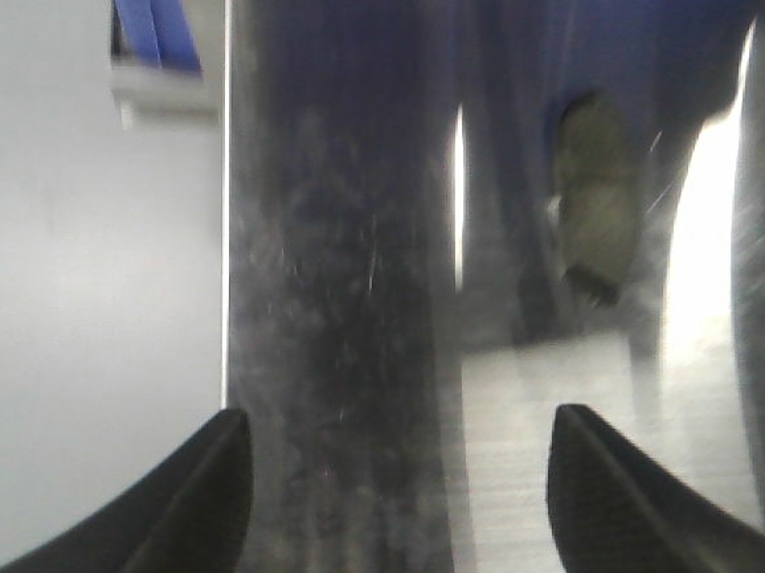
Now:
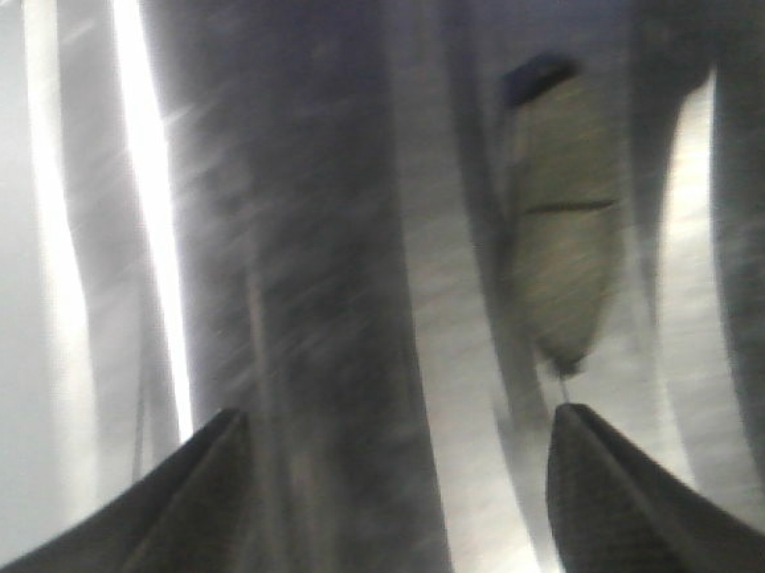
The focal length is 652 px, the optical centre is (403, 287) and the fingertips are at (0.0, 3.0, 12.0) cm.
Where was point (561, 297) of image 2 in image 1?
[595, 242]
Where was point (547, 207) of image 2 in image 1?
[581, 177]
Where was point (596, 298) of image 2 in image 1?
[624, 245]
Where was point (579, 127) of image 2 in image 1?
[605, 131]
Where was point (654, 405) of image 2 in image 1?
[674, 338]
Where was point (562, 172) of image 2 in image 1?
[592, 157]
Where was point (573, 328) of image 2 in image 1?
[605, 269]
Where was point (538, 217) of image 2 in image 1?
[574, 187]
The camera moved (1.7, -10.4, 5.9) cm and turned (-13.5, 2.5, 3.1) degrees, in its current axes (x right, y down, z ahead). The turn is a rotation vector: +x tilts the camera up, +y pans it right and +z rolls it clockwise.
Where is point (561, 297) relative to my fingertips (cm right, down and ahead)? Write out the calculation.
Match in image 1: (595, 242)
Lens distortion: small
With the camera's turn undone = (595, 242) rotated by (13.5, -2.5, -3.1) degrees = (566, 73)
Shift in y = 73 - 297 = -224 px
Pixels from centre = 73 - 287 = -214 px
Depth = (focal length * move down - pixels from centre * move ahead) / shift = (652 * (-10.4) - (-214) * 5.9) / (-224) = (-6780.8 - (-1262.6)) / (-224) = -5518.2 / (-224) = 24.6 cm
Right of the camera = (x - centre x) * depth / focal length = (561 - 403) * 24.6 / 652 = 6.0 cm
Down from the camera = (y - centre y) * depth / focal length = (297 - 287) * 24.6 / 652 = 0.4 cm
From the fingertips = (right, down, depth) - fingertips = (6.0, 0.4, 24.6) - (0.0, 3.0, 12.0) = (6.0, -2.6, 12.6) cm
Between the fingers? no
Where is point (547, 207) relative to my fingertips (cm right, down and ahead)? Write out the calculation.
Match in image 1: (581, 177)
Lens distortion: small
With the camera's turn undone = (581, 177) rotated by (13.5, -2.5, -3.1) degrees = (552, 2)
Shift in y = 2 - 207 = -205 px
Pixels from centre = 2 - 287 = -285 px
Depth = (focal length * move down - pixels from centre * move ahead) / shift = (652 * (-10.4) - (-285) * 5.9) / (-205) = (-6780.8 - (-1681.5)) / (-205) = -5099.3 / (-205) = 24.9 cm
Right of the camera = (x - centre x) * depth / focal length = (547 - 403) * 24.9 / 652 = 5.5 cm
Down from the camera = (y - centre y) * depth / focal length = (207 - 287) * 24.9 / 652 = -3.1 cm
From the fingertips = (right, down, depth) - fingertips = (5.5, -3.1, 24.9) - (0.0, 3.0, 12.0) = (5.5, -6.1, 12.9) cm
Between the fingers? no
